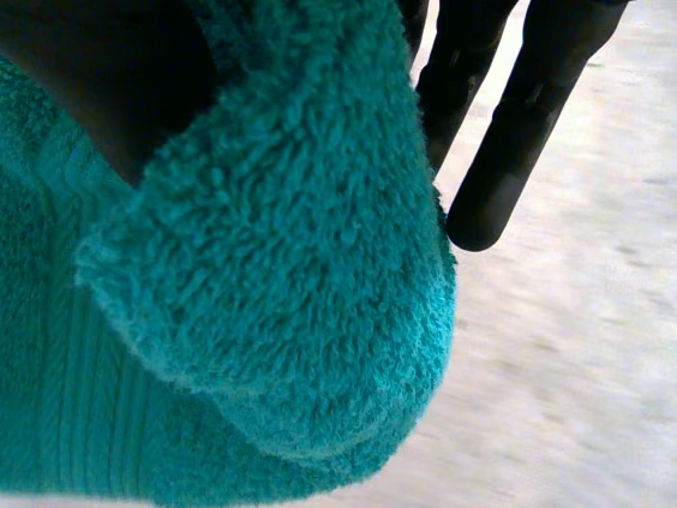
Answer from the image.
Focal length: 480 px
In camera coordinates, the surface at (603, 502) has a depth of 0.507 m.
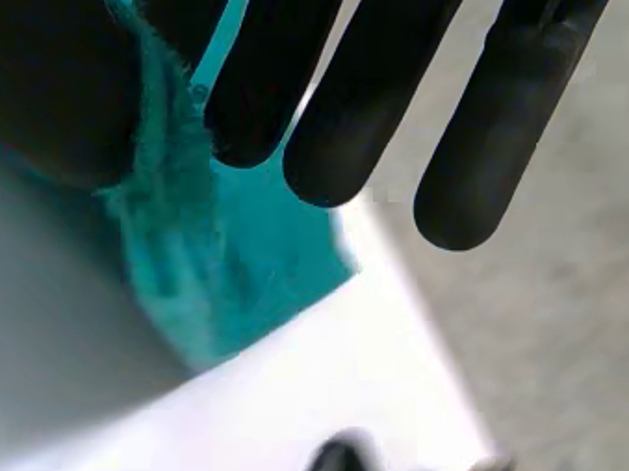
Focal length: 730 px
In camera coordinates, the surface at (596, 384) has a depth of 0.552 m.
